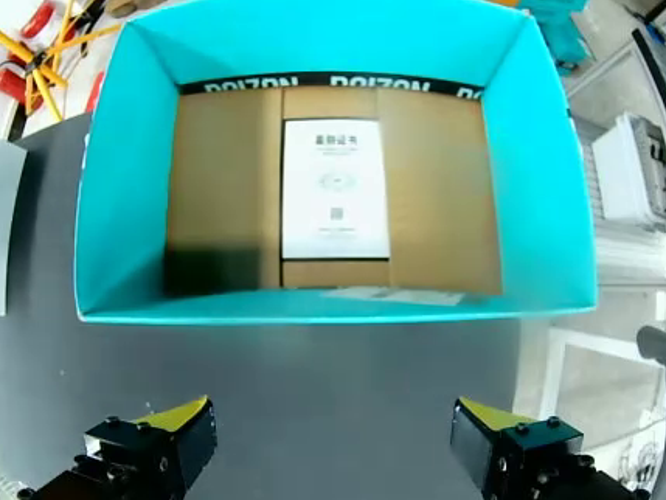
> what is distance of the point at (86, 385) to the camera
33.2 centimeters
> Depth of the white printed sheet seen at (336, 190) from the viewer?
36.0 centimeters
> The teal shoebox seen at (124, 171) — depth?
26.3 centimeters
